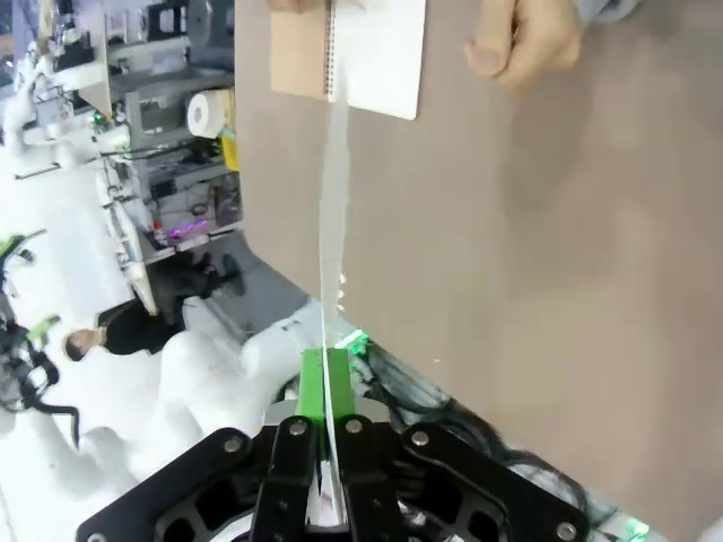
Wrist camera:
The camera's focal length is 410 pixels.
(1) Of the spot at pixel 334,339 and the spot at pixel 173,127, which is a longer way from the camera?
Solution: The more distant is the spot at pixel 173,127.
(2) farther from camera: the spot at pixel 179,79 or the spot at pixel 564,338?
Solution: The spot at pixel 179,79 is the farther one.
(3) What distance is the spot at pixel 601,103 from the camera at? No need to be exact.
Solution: The camera is 27 centimetres from the spot at pixel 601,103.
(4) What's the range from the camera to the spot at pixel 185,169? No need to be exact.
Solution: Roughly 226 centimetres from the viewpoint.
